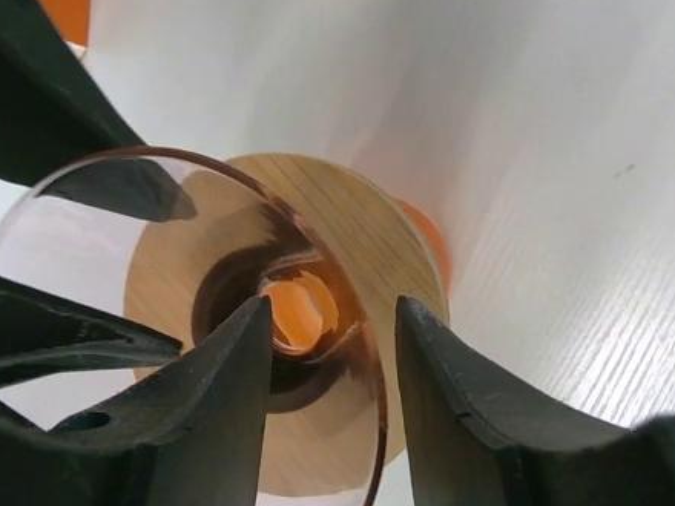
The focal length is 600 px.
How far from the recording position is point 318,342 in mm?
223

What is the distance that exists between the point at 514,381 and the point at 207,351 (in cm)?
5.2

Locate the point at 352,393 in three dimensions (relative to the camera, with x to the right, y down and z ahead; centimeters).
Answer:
(0.5, 4.6, 20.0)

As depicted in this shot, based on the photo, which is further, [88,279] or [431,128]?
[431,128]

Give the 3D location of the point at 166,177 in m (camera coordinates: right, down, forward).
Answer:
(-0.046, -0.020, 0.159)

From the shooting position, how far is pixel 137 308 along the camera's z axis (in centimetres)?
22.3

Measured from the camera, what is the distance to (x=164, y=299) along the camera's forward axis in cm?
22.0

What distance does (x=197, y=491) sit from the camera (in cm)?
7.2

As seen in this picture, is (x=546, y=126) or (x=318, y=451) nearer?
(x=318, y=451)

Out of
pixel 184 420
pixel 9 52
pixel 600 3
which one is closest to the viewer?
pixel 184 420

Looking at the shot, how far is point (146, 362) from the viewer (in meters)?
0.14

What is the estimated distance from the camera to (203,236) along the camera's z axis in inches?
8.32

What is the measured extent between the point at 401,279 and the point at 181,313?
83 millimetres

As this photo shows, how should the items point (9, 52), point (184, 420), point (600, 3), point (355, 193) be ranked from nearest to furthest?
point (184, 420) < point (9, 52) < point (355, 193) < point (600, 3)

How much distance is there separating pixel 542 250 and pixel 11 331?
0.870ft

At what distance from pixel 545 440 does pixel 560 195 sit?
266 mm

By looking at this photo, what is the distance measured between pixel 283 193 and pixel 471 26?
17.5 centimetres

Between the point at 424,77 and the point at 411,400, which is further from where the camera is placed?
the point at 424,77

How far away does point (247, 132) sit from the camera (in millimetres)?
358

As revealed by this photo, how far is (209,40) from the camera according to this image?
36.2cm

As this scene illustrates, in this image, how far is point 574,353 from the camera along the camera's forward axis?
311 millimetres

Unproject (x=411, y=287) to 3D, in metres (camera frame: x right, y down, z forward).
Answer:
(0.024, 0.011, 0.191)

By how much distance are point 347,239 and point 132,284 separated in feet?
0.28
